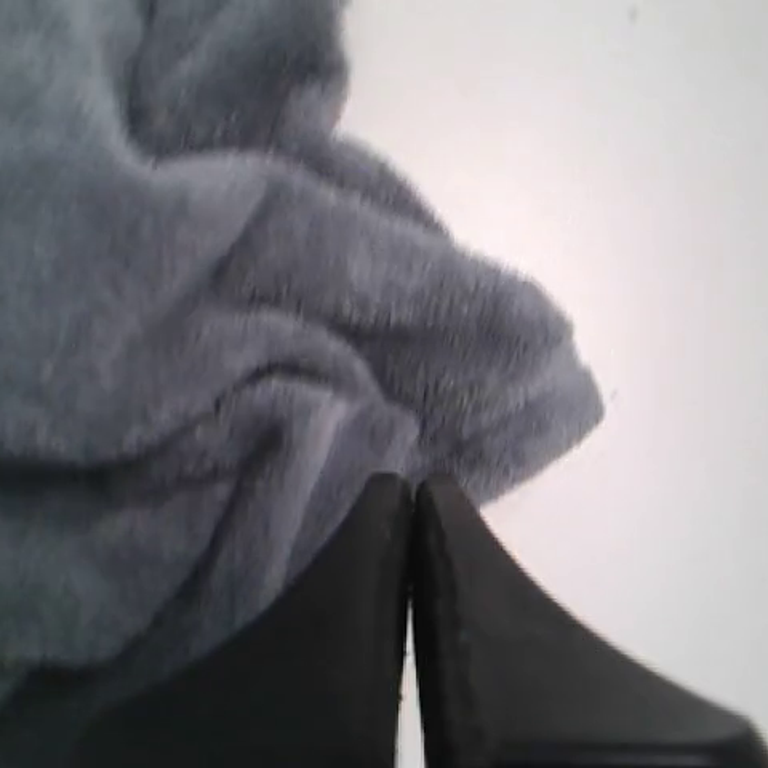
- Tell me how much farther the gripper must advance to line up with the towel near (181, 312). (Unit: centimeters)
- About 7.1 centimeters.
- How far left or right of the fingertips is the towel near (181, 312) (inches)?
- Left: 2.0 inches.
